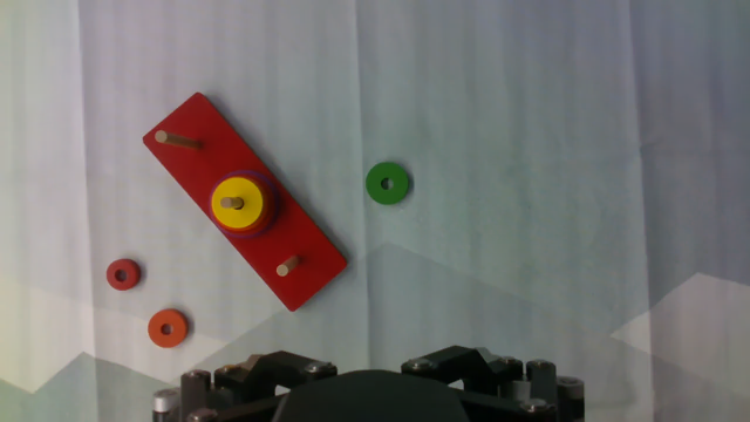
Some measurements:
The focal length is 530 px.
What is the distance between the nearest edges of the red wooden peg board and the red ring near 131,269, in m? 0.07
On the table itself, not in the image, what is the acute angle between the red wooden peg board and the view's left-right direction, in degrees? 49
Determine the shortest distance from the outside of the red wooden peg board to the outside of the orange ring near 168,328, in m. 0.07
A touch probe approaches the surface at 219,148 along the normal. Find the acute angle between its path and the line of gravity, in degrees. 2
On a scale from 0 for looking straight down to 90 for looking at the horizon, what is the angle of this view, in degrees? 1
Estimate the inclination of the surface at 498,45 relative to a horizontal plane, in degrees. 0
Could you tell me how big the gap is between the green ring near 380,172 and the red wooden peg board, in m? 0.05
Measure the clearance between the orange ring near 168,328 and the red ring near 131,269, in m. 0.03
